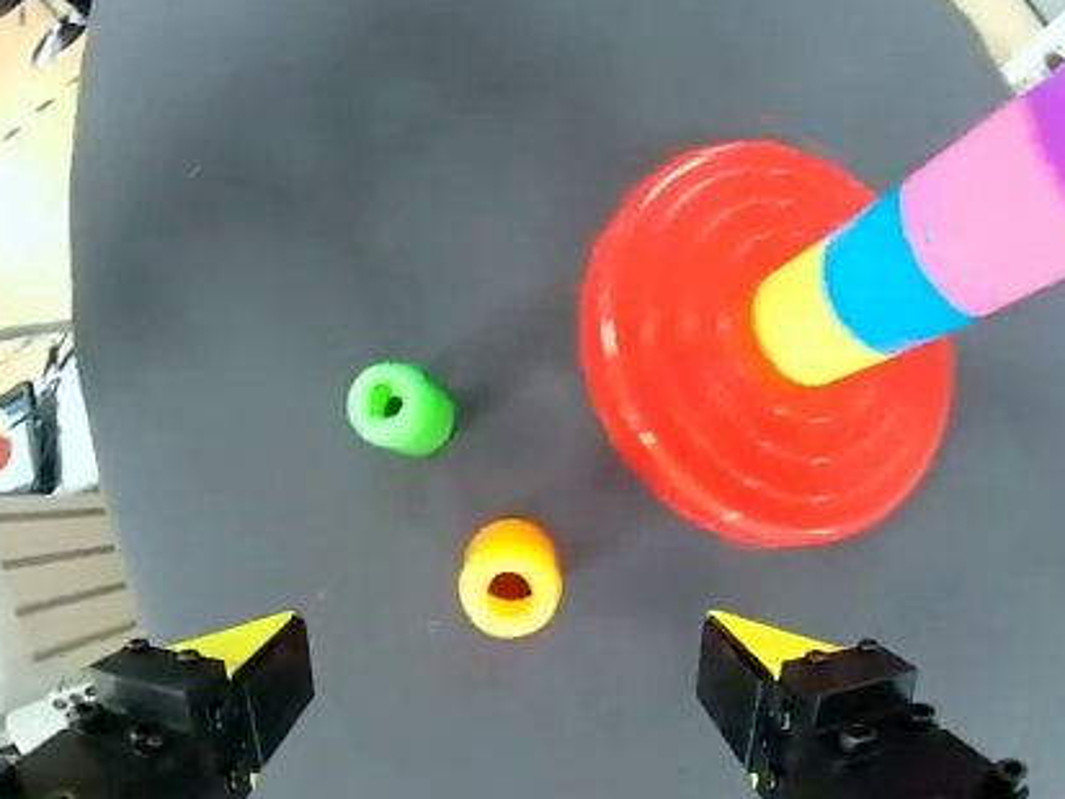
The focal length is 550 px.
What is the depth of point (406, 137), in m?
0.215
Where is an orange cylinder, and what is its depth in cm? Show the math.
Position in the image: (493, 576)
Opposite edges: (460, 578), (560, 578)
Size in the image = 560 − 460 = 100 px
True size ≈ 2.8 cm
Depth = focal length × true size / size in the image = 550 × 2.8 / 100 = 15.4 cm
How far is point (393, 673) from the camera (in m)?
0.196
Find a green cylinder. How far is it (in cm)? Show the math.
Position in the image: (390, 408)
Opposite edges: (391, 448), (411, 366)
Size in the image = √((411 − 391)² + (448 − 366)²) = 84 px
True size ≈ 2.5 cm
Depth = focal length × true size / size in the image = 550 × 2.5 / 84 = 16.4 cm
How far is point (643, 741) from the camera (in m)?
0.193
